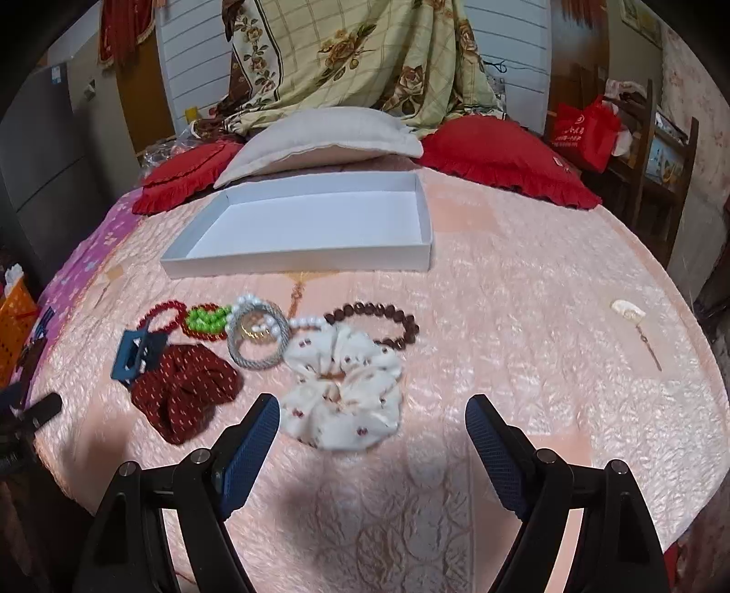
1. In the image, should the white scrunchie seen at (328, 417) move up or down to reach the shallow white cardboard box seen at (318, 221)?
up
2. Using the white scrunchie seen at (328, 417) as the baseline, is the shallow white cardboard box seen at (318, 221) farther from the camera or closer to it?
farther
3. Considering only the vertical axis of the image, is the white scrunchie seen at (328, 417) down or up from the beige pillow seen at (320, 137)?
down
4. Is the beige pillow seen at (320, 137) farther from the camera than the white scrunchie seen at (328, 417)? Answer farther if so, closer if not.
farther
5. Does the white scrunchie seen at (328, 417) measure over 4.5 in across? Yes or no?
No.
